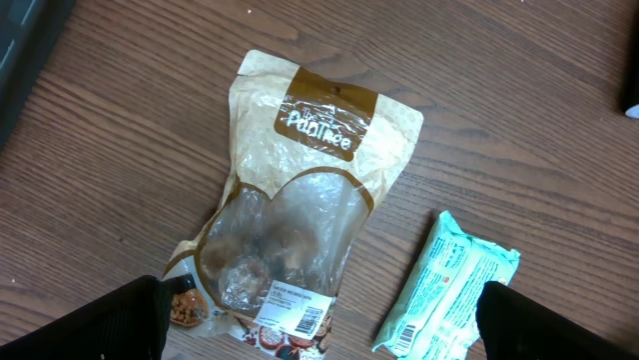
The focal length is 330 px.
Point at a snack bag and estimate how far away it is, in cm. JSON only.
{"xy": [324, 135], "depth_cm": 25.3}
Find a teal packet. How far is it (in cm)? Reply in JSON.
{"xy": [429, 331], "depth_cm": 26.3}
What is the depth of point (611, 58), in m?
0.292
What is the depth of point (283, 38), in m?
0.269
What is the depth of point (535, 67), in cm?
28.7
